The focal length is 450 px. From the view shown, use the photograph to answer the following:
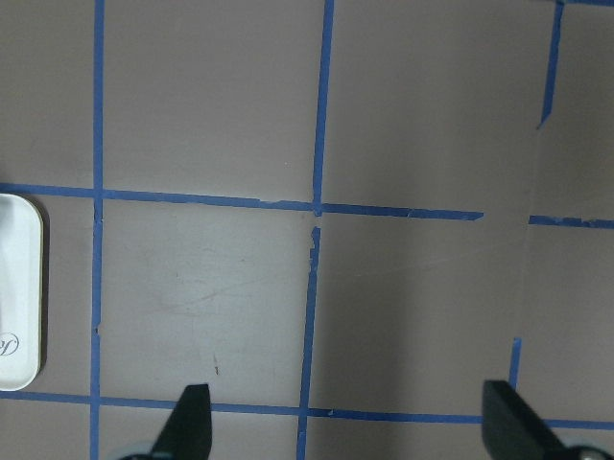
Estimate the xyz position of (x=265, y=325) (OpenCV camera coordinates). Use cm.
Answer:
(-5.7, 11.0, 51.6)

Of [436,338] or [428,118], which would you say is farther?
[436,338]

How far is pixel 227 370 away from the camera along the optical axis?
52.2 centimetres

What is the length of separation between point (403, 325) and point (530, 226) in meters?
0.181

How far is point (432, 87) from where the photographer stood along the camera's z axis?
1.577 feet

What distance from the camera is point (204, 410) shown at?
0.441 ft

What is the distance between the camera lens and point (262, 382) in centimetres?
52.5

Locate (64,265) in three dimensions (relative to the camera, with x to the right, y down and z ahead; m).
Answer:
(-0.280, 0.041, 0.502)

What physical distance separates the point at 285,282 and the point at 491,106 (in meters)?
0.297

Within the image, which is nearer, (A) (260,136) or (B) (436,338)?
(A) (260,136)

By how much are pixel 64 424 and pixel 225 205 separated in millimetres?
326

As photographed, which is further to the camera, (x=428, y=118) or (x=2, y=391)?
(x=2, y=391)

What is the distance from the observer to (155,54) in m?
0.471

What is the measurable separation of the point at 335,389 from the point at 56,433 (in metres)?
0.336

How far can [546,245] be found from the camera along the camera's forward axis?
0.507m

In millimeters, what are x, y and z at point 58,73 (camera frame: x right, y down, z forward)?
(-271, -165, 472)

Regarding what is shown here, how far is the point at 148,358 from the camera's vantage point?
519mm

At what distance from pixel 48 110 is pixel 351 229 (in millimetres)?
350

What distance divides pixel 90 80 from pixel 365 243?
1.125ft

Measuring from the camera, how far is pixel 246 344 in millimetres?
518

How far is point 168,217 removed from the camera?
496 millimetres
